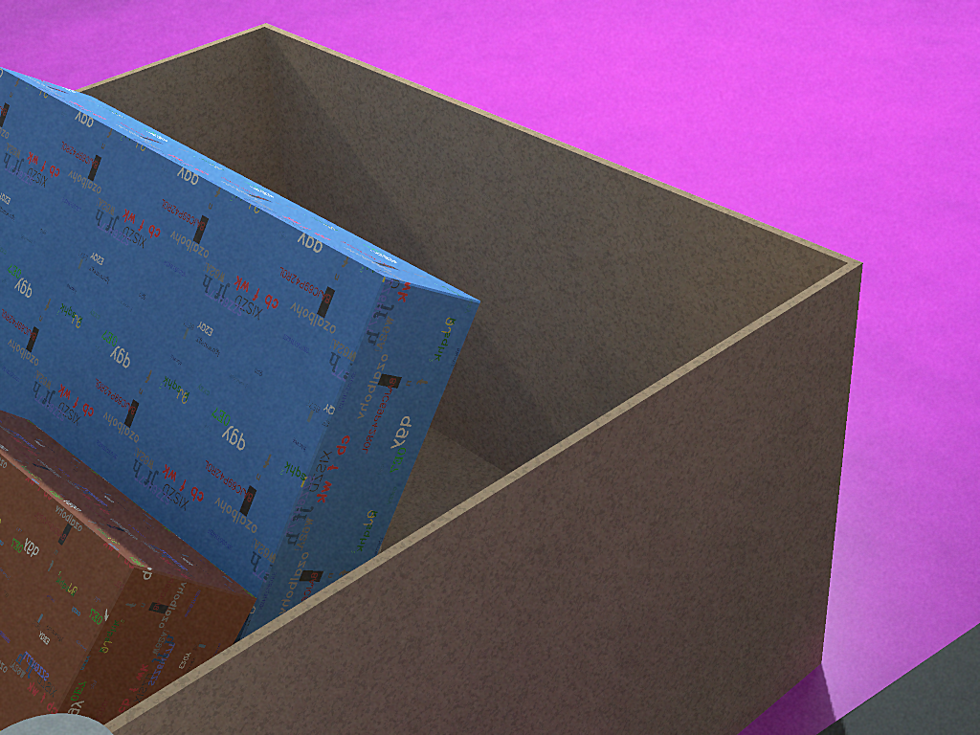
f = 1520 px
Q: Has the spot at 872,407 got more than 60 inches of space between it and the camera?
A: No
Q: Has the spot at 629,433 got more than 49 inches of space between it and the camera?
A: No
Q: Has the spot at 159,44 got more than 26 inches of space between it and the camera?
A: Yes
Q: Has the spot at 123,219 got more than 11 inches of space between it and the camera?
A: Yes
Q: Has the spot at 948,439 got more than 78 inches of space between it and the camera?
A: No
